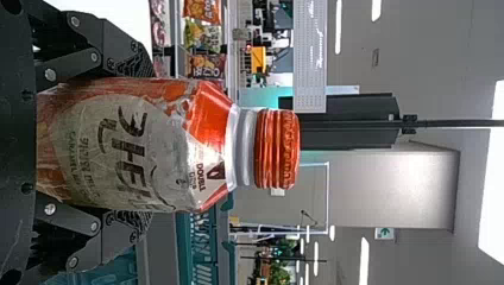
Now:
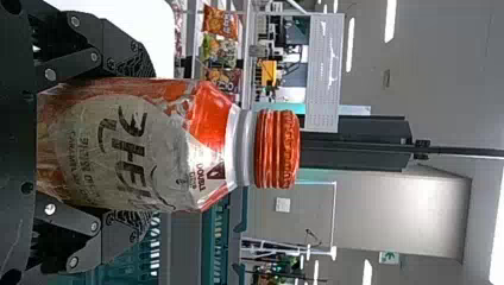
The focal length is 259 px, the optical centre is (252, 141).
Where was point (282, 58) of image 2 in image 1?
[271, 44]
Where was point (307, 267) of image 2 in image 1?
[307, 249]
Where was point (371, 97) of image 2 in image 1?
[361, 76]
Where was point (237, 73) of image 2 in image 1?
[222, 58]
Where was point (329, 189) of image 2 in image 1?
[322, 170]
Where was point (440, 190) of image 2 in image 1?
[429, 164]
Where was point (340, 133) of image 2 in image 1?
[329, 113]
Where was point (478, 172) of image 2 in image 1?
[466, 144]
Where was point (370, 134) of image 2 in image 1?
[358, 112]
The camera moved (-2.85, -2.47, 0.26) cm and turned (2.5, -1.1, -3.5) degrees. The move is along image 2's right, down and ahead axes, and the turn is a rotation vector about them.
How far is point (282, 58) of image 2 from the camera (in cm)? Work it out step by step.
In image 1: (271, 44)
Lens distortion: small
Without the rotation = (271, 44) rotated by (-2.5, 1.1, 3.5) degrees = (281, 58)
Parallax in x = 281 - 282 = -1 px, too small to triangulate
Depth by eye ~ 887.2 cm
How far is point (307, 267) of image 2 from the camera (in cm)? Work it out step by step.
In image 1: (307, 249)
Lens distortion: small
Without the rotation = (307, 249) rotated by (-2.5, 1.1, 3.5) degrees = (306, 266)
Parallax in x = 306 - 307 = -1 px, too small to triangulate
Depth by eye ~ 797.9 cm
